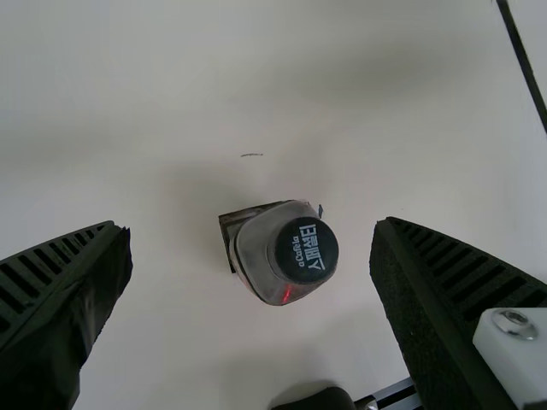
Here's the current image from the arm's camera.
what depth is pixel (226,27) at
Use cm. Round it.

38 cm

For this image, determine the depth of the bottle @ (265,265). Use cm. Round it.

20 cm

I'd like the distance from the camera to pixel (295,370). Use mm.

335 mm

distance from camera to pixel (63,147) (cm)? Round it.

33 cm

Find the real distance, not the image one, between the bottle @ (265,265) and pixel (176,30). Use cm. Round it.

30 cm

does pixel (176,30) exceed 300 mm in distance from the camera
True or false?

true

